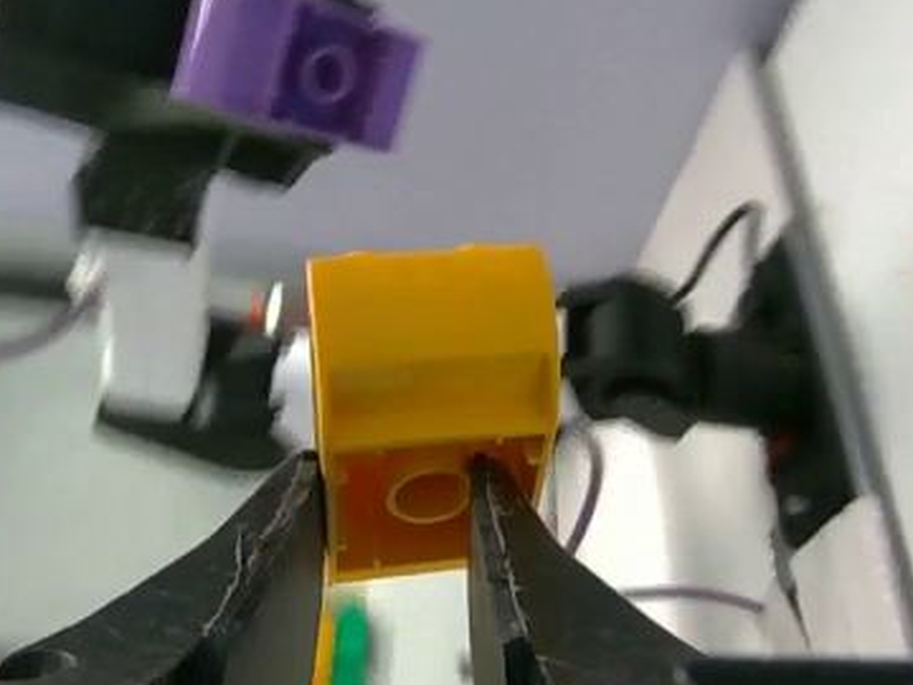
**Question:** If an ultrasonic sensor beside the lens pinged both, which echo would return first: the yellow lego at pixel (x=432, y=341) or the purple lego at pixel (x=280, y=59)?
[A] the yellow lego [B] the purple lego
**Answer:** [A]

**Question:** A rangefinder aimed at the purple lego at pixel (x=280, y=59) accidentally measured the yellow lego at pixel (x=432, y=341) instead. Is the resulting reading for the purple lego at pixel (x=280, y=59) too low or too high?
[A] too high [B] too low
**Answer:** [B]

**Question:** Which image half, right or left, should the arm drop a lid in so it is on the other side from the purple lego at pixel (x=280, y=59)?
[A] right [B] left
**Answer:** [A]

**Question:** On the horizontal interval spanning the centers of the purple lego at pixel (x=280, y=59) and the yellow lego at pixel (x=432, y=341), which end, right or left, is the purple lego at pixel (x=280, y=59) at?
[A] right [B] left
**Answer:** [B]

